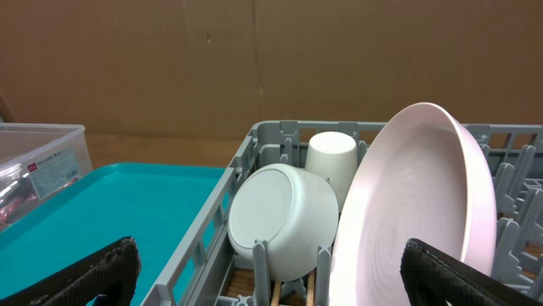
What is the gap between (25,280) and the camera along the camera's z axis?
1.022 ft

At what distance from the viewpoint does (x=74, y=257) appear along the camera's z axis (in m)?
0.339

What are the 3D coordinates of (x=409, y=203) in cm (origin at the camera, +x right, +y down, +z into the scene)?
(11.4, 4.2, 22.3)

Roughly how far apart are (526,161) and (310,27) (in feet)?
1.290

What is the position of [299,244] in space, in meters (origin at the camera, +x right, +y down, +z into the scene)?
(0.026, 0.079, 0.234)

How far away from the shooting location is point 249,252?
0.246 m

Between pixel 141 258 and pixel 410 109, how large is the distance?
1.087ft

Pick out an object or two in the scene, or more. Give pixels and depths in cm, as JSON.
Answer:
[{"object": "bowl", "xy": [284, 222], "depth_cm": 23.6}, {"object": "plate", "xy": [417, 204], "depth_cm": 21.3}]

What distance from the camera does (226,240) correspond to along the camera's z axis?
281 millimetres

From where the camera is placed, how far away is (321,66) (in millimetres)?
548

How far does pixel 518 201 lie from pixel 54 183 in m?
0.678

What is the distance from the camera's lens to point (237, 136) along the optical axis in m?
0.659

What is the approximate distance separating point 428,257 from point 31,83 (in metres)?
0.975

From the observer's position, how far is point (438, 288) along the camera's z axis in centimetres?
7.5

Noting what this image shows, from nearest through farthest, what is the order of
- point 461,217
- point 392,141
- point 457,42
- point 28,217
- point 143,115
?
1. point 461,217
2. point 392,141
3. point 28,217
4. point 457,42
5. point 143,115

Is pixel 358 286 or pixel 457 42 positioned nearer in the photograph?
pixel 358 286

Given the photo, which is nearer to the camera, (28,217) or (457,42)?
(28,217)

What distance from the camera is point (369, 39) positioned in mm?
508
